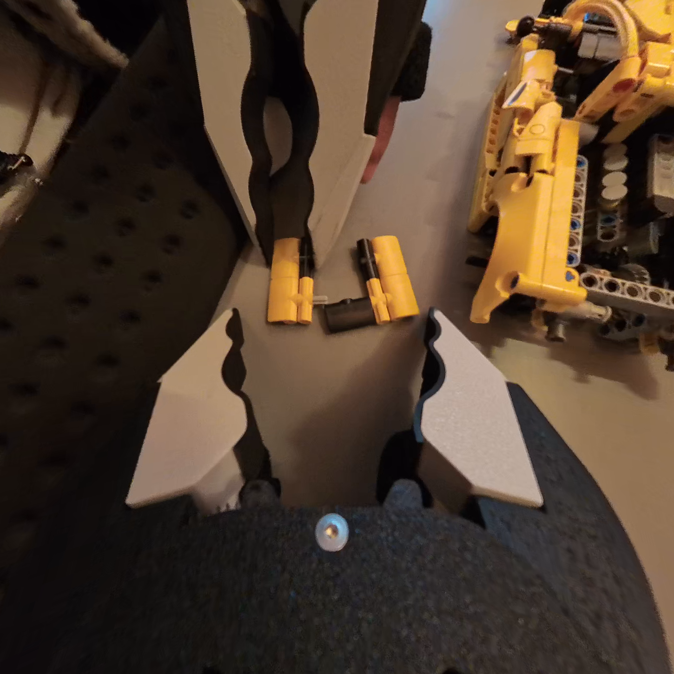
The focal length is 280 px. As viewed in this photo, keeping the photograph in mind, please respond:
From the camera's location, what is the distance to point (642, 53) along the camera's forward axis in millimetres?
109

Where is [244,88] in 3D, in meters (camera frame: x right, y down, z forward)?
(-0.036, -0.097, 0.111)

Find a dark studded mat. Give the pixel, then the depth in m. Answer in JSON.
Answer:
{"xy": [92, 255], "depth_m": 0.135}

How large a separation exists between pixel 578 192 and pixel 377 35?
101 mm

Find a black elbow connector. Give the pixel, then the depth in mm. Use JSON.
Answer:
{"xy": [346, 315], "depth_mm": 146}

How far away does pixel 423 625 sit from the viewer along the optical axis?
4.0 cm

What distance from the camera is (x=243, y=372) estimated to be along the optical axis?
0.108 m

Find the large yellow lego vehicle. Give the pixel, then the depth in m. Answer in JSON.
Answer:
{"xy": [528, 218], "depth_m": 0.114}

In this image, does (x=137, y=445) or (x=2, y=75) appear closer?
(x=137, y=445)

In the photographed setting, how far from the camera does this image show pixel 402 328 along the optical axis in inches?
5.92

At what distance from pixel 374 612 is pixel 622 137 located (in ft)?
0.648

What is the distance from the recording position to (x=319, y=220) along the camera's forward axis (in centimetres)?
12.9

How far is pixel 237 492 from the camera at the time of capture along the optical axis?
71 millimetres

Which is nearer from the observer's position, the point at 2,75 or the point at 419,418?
the point at 419,418

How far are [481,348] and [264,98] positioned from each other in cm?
15.4

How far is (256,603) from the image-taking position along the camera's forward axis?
0.042m

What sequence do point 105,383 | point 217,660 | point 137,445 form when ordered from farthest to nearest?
point 105,383
point 137,445
point 217,660

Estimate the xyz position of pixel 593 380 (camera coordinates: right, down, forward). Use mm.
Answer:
(129, 22, 142)

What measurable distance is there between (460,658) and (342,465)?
99 mm

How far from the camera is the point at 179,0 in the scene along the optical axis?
101 mm
